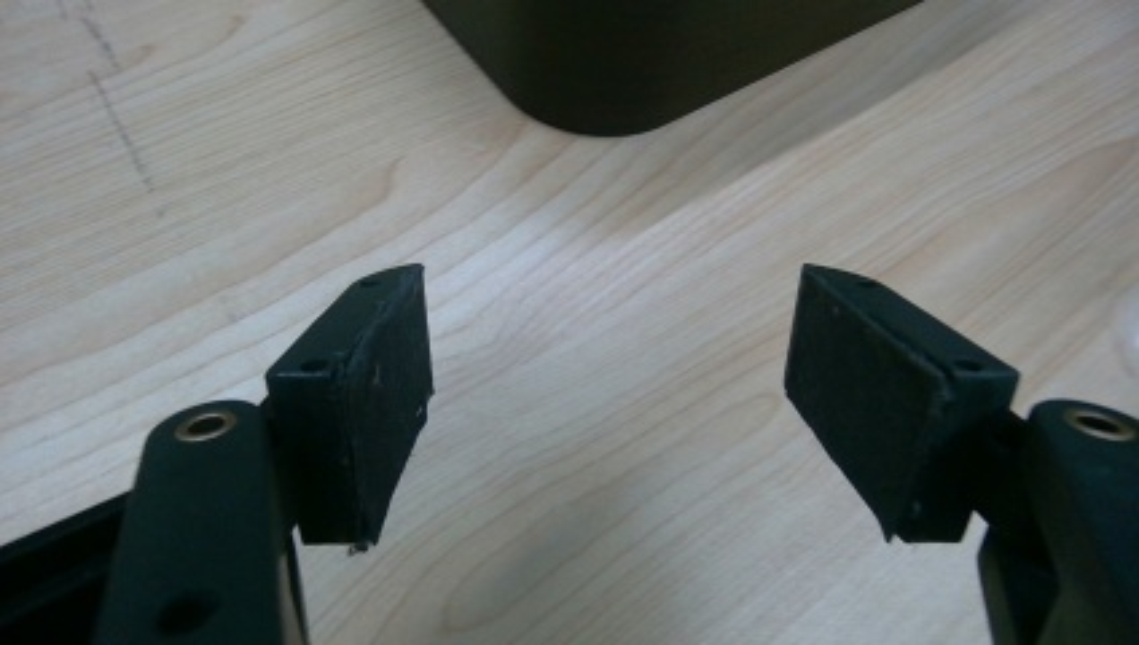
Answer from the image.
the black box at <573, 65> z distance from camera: 18.0 centimeters
